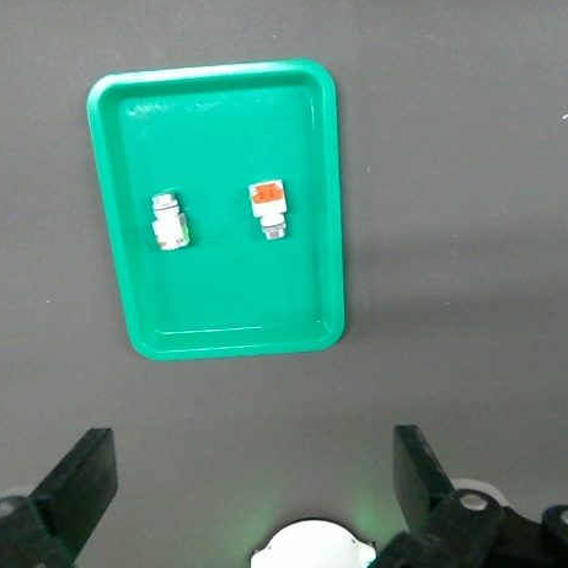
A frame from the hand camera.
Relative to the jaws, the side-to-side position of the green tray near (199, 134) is 9cm to the left.
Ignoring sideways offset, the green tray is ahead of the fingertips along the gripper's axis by 39cm.
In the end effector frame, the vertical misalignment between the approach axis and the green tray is 19cm up.
